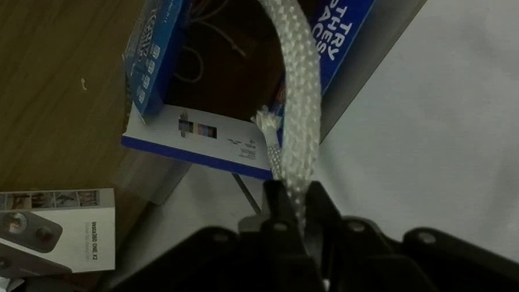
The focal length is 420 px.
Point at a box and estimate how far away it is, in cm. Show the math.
Location: (20, 234)
Edge pixels: (22, 192), (24, 277)
Size in the image = sqrt((24 - 22)^2 + (277 - 192)^2) = 85 px
Actual size ≈ 12.2 cm
Depth = focal length * actual size / size in the image = 420 * 12.2 / 85 = 60.3 cm
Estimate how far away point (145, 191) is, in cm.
67.5
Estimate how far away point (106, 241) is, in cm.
62.0
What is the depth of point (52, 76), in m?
0.562
